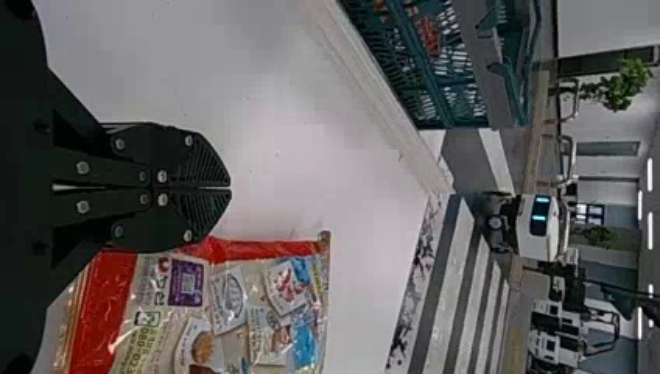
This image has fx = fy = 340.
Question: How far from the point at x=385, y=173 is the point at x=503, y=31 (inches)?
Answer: 11.7 inches

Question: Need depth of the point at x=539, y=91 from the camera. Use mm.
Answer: 7093 millimetres

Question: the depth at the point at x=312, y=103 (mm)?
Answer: 352 millimetres

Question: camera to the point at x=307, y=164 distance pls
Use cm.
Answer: 35.1 centimetres

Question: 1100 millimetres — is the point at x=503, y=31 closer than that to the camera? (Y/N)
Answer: Y

